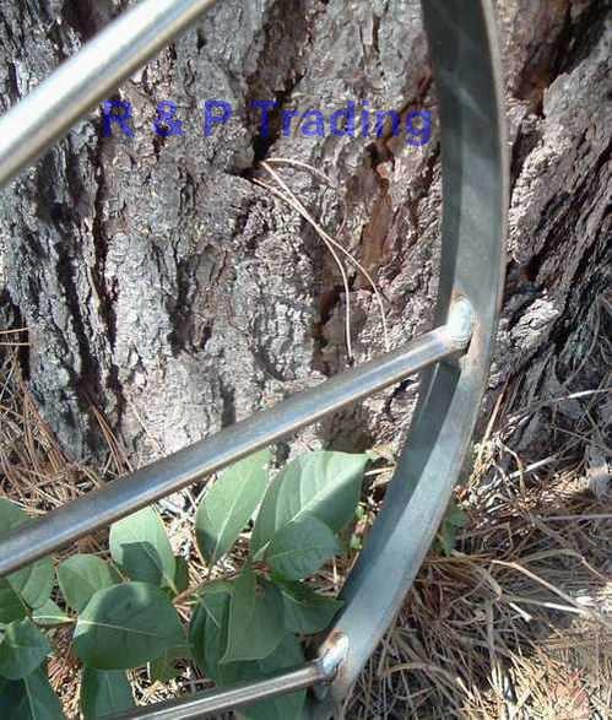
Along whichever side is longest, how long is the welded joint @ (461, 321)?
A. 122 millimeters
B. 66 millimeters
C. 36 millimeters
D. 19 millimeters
D.

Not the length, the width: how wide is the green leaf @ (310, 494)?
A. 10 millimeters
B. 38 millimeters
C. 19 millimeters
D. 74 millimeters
B.

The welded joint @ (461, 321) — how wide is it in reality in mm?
11 millimeters

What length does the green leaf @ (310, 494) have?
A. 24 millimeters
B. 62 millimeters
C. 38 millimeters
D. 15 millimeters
B.

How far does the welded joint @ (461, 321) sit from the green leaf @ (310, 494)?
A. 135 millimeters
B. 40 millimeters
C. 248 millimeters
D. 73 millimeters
A.

